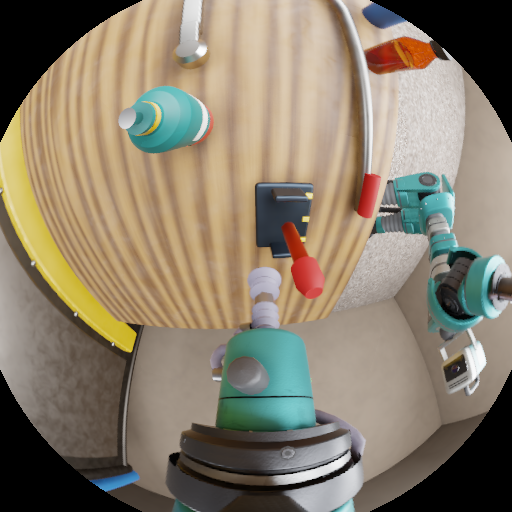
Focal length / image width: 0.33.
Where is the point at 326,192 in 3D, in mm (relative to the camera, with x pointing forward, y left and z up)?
(273, -128, 115)

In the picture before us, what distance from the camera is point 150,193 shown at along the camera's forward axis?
245 mm

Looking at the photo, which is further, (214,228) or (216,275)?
(216,275)

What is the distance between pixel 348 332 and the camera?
6.343 ft

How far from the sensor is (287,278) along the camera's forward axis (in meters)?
0.415

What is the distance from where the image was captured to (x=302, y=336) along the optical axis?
1.969 metres

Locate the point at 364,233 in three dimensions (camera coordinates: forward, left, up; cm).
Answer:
(33.8, -25.5, 5.3)

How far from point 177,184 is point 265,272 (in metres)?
0.229

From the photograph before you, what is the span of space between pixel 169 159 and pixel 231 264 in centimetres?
24.7

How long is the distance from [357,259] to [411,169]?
140.6cm

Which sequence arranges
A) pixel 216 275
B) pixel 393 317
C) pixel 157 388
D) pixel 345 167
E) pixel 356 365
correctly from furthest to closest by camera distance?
pixel 393 317 → pixel 356 365 → pixel 157 388 → pixel 216 275 → pixel 345 167

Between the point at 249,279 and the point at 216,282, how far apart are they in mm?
303

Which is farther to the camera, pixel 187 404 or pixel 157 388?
pixel 157 388

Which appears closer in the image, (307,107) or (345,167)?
(307,107)

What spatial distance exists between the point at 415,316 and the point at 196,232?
3136 millimetres

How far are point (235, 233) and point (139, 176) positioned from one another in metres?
0.212

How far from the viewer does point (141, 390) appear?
1.282m

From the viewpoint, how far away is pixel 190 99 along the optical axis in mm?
91

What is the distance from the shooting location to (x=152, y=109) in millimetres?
68

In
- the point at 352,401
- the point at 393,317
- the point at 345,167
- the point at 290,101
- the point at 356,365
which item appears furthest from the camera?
the point at 393,317

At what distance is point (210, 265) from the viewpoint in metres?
0.367

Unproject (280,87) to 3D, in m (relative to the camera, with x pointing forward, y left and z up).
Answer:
(0.154, -0.035, 0.242)

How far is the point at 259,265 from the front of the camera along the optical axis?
378 mm
